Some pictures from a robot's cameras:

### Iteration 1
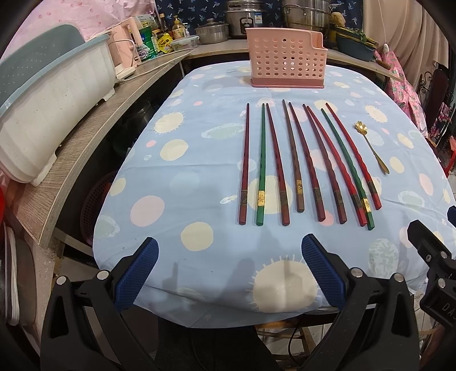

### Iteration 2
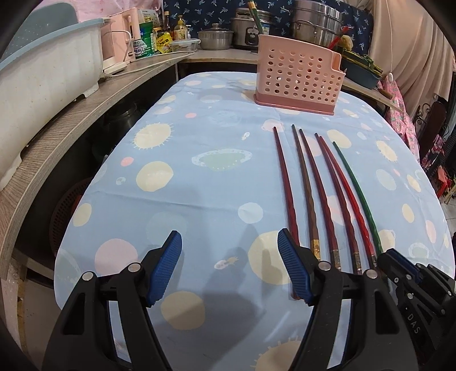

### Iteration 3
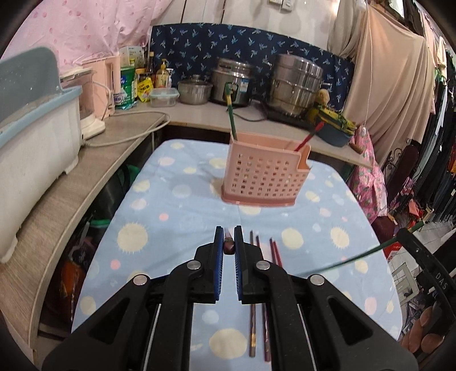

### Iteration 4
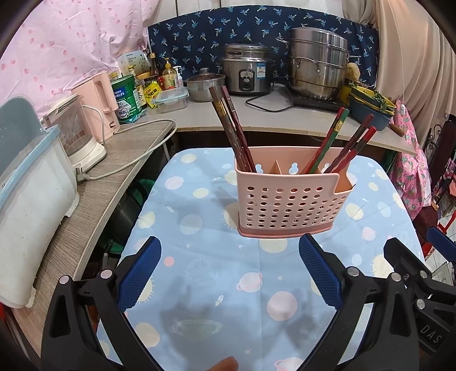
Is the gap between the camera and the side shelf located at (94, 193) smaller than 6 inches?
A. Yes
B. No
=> B
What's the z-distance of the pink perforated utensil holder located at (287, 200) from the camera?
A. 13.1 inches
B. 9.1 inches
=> B
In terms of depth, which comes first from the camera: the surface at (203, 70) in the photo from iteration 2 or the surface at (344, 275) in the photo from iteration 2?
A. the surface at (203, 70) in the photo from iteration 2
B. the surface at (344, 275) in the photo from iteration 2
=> B
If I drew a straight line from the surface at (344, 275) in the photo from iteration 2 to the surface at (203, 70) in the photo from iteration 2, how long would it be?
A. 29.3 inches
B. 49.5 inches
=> A
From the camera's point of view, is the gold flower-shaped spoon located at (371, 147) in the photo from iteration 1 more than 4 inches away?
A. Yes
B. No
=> A
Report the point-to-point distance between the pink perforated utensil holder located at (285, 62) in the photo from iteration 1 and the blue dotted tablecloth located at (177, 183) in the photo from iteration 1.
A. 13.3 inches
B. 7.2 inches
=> A
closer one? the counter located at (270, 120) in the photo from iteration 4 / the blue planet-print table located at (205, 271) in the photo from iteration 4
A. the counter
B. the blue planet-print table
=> B
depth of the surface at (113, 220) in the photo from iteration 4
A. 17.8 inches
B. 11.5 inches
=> A
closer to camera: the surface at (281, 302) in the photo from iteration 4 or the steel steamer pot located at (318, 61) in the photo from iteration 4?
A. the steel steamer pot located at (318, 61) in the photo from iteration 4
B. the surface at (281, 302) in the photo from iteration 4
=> B
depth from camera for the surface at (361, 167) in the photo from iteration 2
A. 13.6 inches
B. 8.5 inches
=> B
